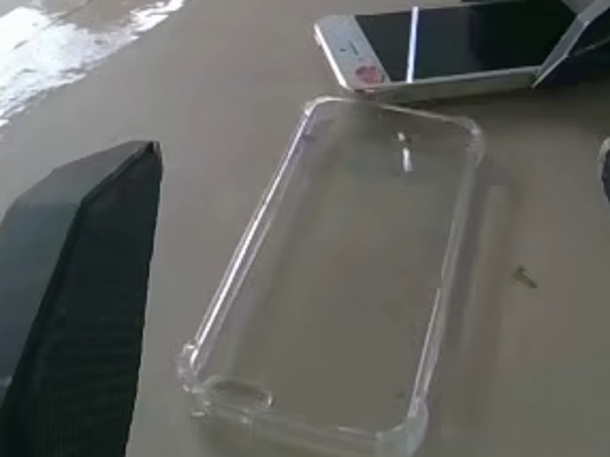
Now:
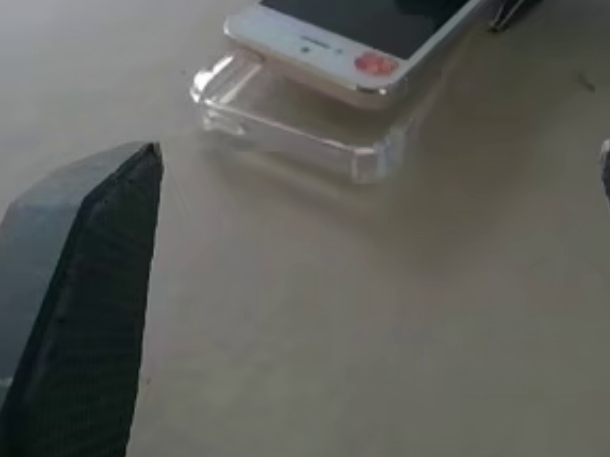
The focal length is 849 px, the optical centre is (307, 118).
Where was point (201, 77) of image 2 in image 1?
hidden
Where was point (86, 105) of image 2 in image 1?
out of view
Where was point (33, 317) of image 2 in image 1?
on the gripper
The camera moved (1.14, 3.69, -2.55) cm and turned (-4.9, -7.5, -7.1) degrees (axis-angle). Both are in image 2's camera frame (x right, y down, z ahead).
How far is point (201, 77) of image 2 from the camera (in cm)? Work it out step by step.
Match in image 1: hidden, so can't triangulate
Estimated depth ≈ 24.3 cm
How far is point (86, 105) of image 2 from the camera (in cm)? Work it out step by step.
Match in image 1: out of view, so can't triangulate
Estimated depth ≈ 23.4 cm
